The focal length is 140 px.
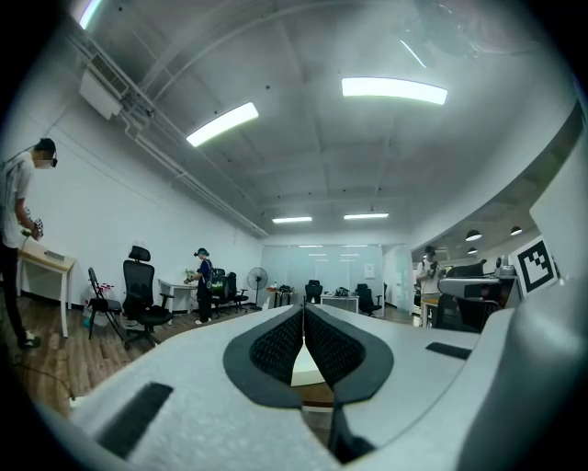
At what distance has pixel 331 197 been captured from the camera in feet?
13.705

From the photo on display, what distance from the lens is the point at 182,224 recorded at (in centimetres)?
260.1

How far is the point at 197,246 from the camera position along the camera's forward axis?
9.822 ft

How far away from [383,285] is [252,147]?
17.555 feet

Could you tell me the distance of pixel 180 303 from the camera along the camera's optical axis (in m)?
2.368

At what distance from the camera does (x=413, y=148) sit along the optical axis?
2.299 metres

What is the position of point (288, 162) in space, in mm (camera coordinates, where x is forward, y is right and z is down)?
(3075, -280, -1759)

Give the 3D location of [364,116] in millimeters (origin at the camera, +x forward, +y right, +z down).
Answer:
(1929, 1168, -2180)

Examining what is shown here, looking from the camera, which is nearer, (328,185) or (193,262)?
(193,262)

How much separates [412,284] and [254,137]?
20.458 ft

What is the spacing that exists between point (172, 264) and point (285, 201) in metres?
3.639

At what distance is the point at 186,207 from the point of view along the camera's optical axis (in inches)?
105.56

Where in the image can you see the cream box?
(308, 367)

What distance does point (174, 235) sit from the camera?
239.9 centimetres

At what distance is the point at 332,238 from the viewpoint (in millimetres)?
4909

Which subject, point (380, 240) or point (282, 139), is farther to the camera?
point (380, 240)

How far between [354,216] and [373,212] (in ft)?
1.763

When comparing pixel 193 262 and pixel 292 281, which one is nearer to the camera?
pixel 193 262
